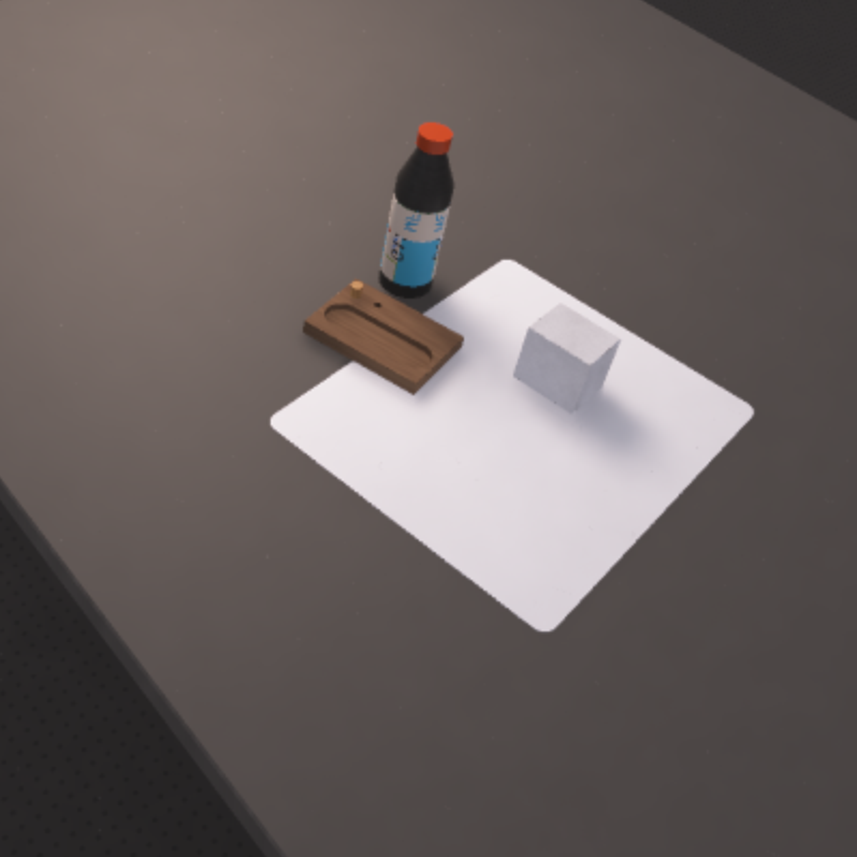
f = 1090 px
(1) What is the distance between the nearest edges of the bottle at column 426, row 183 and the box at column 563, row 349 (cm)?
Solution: 12.5 cm
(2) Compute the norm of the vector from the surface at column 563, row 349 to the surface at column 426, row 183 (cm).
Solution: 18.8 cm
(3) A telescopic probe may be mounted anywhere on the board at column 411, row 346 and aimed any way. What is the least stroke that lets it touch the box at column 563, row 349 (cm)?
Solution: 5.5 cm
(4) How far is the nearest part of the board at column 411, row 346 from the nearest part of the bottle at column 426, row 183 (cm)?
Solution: 2.0 cm
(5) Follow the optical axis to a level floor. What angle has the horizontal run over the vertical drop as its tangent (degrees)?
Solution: 45 degrees
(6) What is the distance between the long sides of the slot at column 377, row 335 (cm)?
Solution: 3.5 cm
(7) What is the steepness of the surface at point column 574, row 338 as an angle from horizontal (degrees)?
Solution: 1 degree
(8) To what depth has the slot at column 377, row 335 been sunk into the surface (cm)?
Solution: 0.7 cm
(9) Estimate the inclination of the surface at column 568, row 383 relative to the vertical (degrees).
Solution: 0 degrees
